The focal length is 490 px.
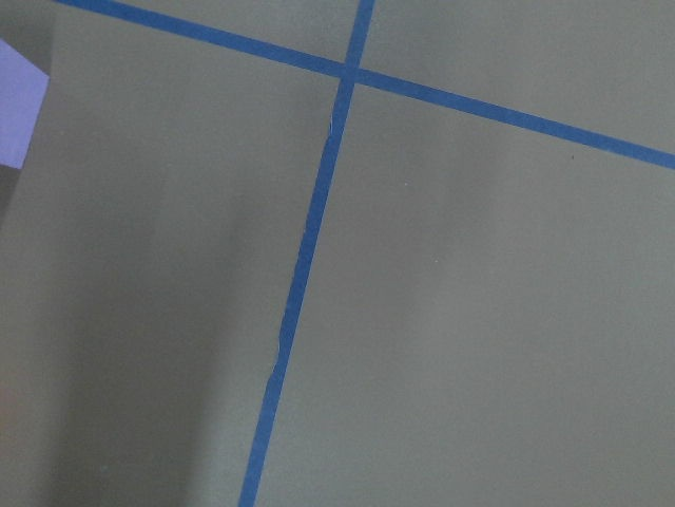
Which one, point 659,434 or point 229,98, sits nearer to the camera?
point 229,98

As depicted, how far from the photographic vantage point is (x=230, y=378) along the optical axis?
0.311 m

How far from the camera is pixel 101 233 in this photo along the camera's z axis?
0.999 feet

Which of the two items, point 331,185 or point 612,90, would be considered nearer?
point 331,185

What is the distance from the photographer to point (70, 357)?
0.301 meters

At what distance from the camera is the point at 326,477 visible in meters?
0.317

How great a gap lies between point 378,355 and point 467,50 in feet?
0.704

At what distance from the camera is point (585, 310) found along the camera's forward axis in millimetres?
337

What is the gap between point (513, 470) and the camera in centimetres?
33.0

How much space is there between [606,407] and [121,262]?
34.0 centimetres

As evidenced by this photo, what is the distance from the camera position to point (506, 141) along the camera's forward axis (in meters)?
0.332

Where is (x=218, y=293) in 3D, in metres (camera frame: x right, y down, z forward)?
(-0.076, 0.026, 0.311)

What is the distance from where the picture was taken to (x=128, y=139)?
12.08 inches

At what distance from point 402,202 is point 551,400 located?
6.70 inches

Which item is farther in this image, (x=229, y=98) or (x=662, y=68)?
(x=662, y=68)

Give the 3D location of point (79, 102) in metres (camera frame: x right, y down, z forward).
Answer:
(-0.162, -0.093, 0.304)

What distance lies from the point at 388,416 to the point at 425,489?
0.181ft

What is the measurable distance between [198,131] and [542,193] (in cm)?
23.4

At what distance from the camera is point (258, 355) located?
313 millimetres

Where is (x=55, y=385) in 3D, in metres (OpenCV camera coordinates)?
(-0.175, 0.082, 0.300)

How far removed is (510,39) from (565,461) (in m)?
0.292
